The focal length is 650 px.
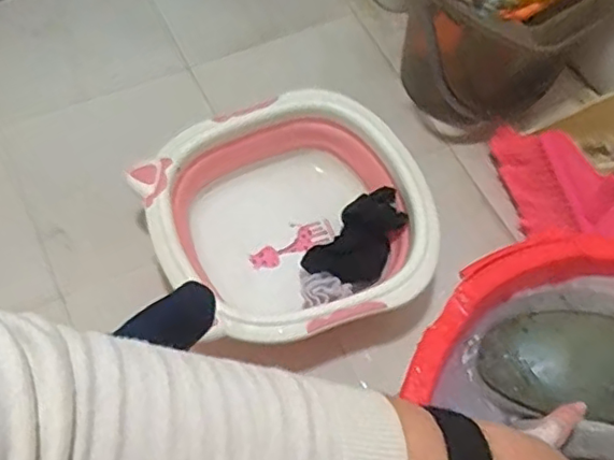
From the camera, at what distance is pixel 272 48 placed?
106.2 cm

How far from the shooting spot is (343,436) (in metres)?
0.27

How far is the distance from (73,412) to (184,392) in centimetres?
4.2

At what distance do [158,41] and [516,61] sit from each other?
1.680ft

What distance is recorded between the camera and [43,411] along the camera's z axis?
221 mm

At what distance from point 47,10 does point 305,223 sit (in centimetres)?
57.2

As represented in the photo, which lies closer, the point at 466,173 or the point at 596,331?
the point at 596,331

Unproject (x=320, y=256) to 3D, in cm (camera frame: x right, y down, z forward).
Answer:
(1.7, 3.5, 83.4)

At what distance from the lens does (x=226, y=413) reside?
0.828 ft

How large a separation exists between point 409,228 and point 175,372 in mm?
611

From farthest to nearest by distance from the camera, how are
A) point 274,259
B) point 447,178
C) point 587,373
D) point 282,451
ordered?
point 447,178
point 274,259
point 587,373
point 282,451

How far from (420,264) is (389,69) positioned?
40.3 centimetres

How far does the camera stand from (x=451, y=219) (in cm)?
97.7

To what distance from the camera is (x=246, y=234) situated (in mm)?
910

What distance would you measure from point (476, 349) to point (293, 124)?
477 millimetres

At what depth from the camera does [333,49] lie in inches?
41.39

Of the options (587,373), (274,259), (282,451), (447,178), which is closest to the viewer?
(282,451)

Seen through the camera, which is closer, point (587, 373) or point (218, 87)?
point (587, 373)

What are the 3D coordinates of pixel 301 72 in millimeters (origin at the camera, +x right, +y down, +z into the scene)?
(-10, -248, 1050)

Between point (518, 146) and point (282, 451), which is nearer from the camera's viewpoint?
point (282, 451)

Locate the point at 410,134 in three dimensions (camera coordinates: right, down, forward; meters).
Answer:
(0.160, -0.147, 1.029)

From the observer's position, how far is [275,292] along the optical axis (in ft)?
2.80

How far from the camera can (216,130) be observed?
0.86 meters
